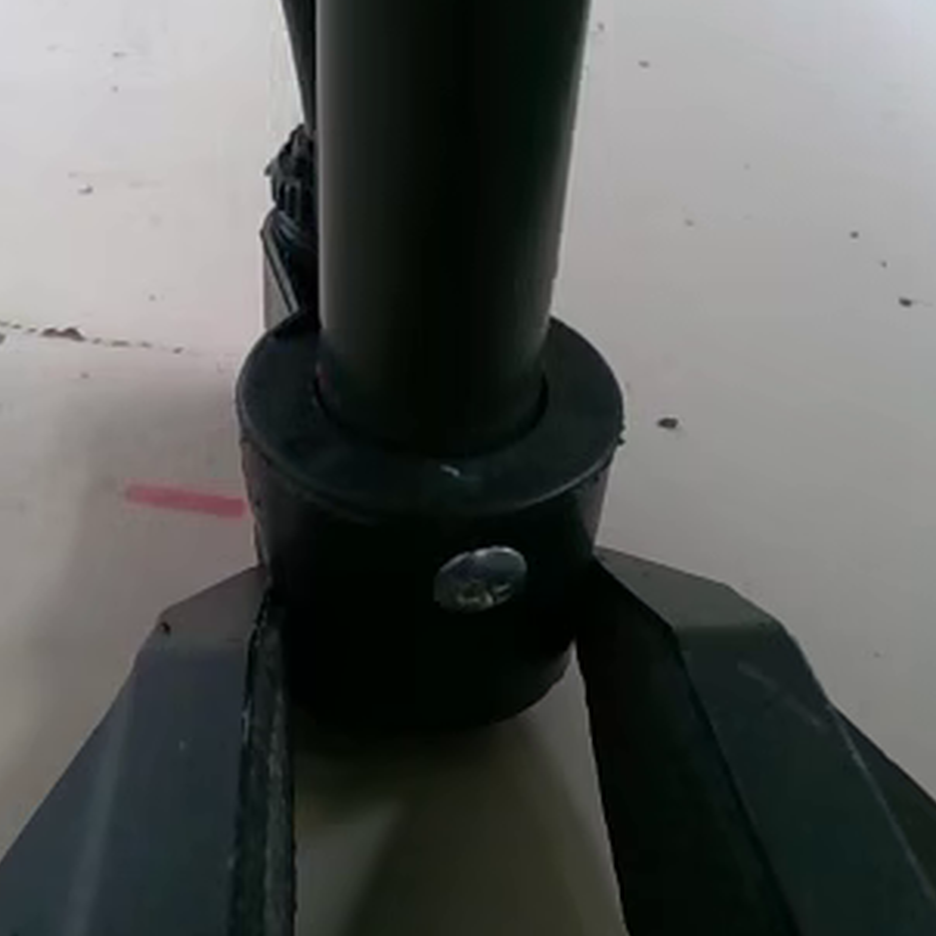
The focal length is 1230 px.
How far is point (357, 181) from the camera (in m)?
0.070
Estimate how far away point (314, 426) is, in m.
0.084
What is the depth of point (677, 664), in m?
0.075
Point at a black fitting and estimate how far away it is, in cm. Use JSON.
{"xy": [423, 571], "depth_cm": 8.2}
